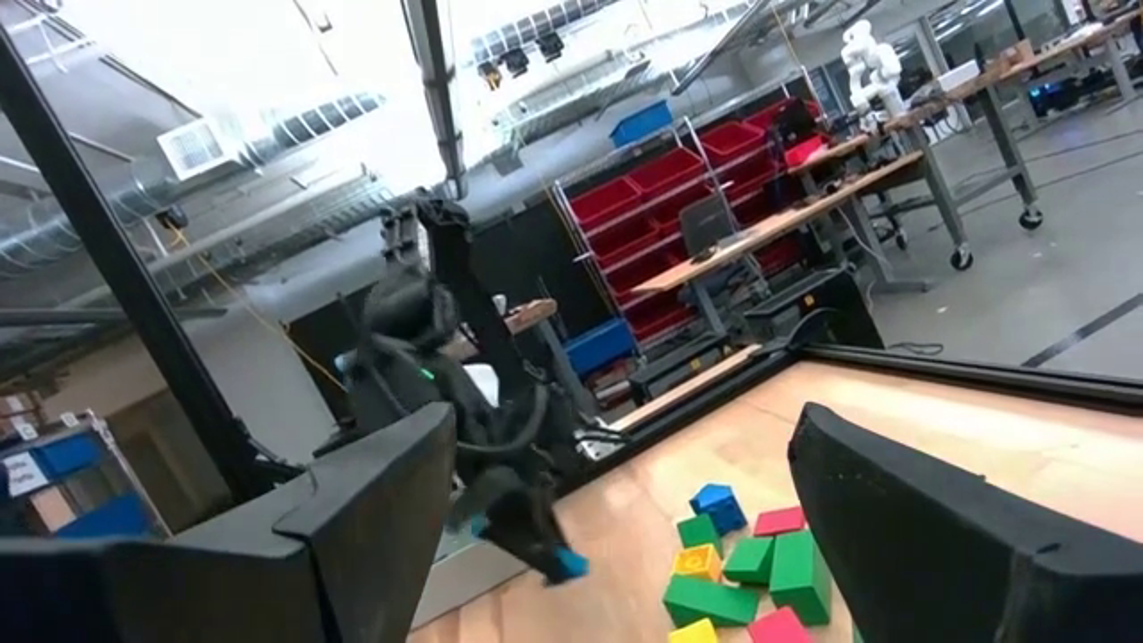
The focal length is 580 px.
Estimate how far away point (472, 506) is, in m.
0.399
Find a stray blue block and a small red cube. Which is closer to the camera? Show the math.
Stray blue block: at (711, 502), depth ~ 50.5 cm
Small red cube: at (779, 520), depth ~ 45.6 cm
Compare the depths: 45.6 < 50.5
Closer to the camera: small red cube
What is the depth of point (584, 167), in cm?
482.4
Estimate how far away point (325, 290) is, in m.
4.725
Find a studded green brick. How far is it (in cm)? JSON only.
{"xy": [799, 577], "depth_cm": 37.2}
